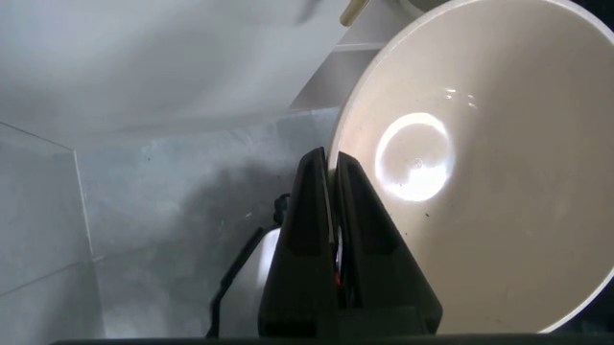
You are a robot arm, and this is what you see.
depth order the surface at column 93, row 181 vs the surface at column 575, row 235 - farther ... the surface at column 93, row 181
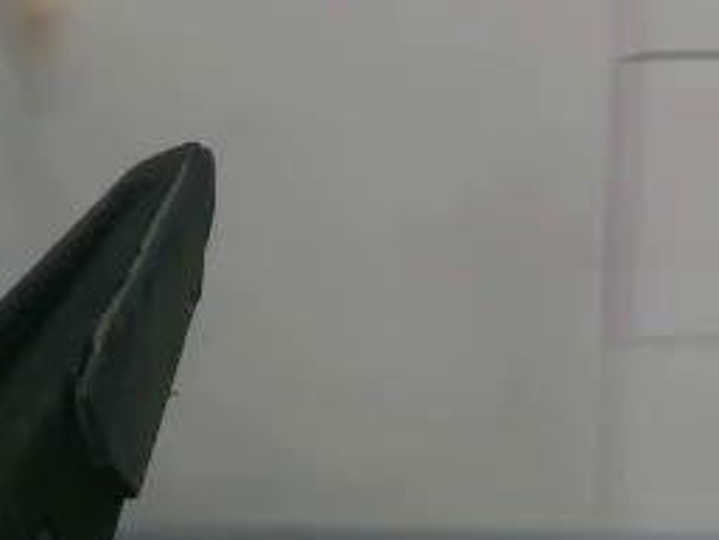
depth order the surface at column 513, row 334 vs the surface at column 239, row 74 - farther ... the surface at column 513, row 334
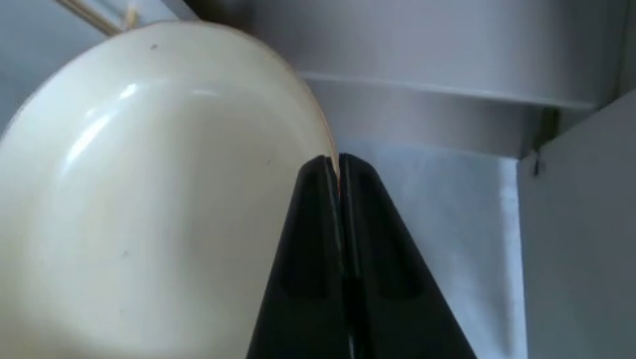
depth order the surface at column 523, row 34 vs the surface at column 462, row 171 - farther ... the surface at column 462, row 171
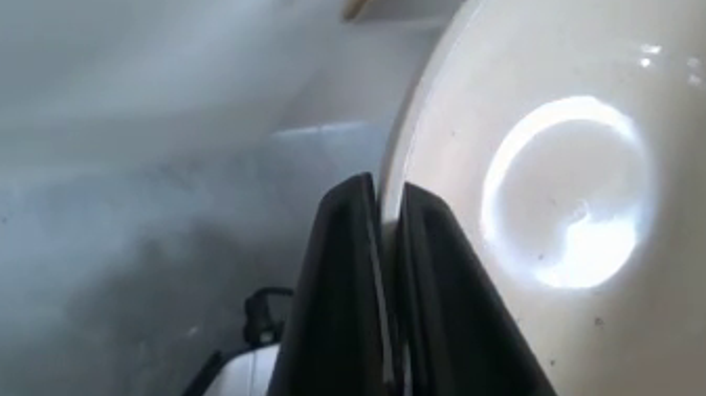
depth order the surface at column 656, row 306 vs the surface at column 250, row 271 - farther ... the surface at column 250, row 271
